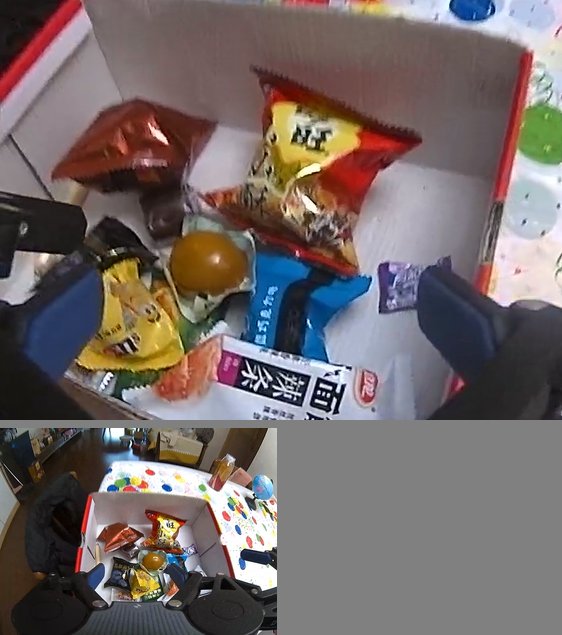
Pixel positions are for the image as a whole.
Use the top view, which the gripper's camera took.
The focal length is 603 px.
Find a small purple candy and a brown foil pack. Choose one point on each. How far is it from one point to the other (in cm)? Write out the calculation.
Small purple candy: pixel (402, 283), depth ≈ 31.1 cm
Brown foil pack: pixel (132, 147), depth ≈ 33.5 cm
Offset in the image plane ≈ 16.6 cm
Depth offset = 33.5 - 31.1 = 2.4 cm
Straight-line distance = sqrt(offset in the image plane^2 + depth offset^2) = sqrt(16.6^2 + 2.4^2) = 16.8 cm
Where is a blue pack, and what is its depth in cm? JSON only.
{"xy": [301, 303], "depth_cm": 27.7}
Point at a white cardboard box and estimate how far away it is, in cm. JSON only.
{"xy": [309, 38], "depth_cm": 33.0}
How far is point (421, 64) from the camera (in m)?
0.31
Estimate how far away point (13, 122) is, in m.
0.33
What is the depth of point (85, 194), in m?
0.39
